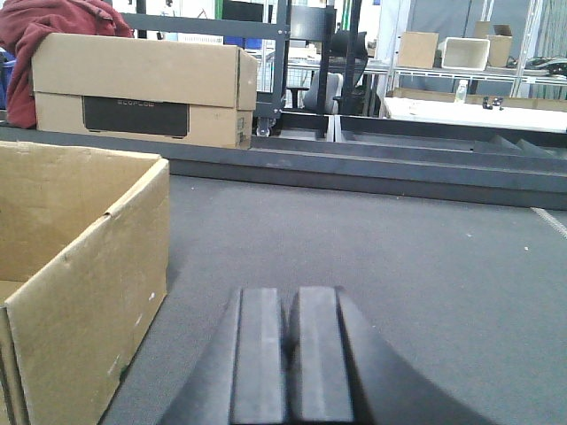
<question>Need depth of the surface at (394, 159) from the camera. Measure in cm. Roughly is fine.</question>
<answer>118 cm</answer>
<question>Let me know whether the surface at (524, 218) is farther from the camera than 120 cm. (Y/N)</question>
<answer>N</answer>
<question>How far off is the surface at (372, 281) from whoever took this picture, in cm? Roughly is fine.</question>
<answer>65 cm</answer>
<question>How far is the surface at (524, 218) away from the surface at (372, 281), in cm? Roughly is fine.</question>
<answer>44 cm</answer>
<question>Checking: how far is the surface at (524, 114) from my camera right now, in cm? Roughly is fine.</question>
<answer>215 cm</answer>
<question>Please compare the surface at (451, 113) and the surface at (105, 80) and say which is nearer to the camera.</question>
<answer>the surface at (105, 80)</answer>
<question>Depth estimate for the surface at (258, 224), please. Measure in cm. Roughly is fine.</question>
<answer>80 cm</answer>
